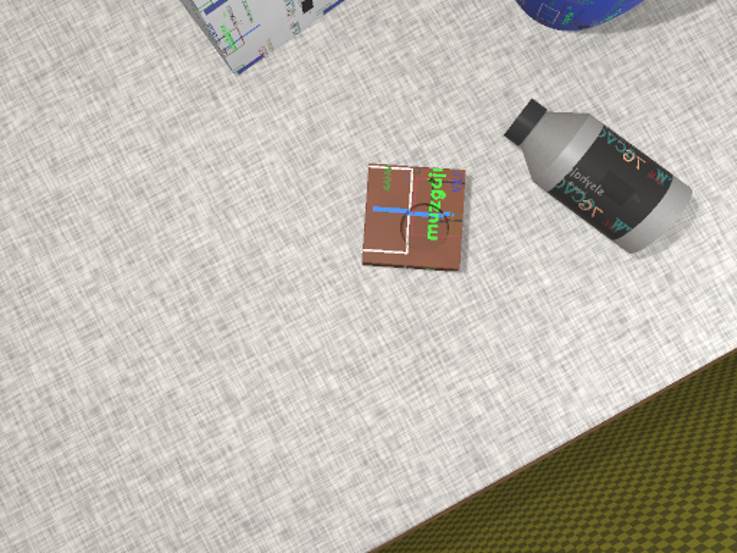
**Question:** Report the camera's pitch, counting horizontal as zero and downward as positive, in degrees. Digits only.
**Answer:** 86

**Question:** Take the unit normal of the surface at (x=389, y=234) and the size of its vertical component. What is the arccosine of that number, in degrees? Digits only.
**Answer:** 0

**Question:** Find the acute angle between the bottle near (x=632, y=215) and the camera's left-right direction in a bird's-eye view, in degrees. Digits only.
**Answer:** 38

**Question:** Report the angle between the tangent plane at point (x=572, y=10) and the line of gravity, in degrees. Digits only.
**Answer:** 11

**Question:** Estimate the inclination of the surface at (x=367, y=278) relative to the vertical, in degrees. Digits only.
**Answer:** 90

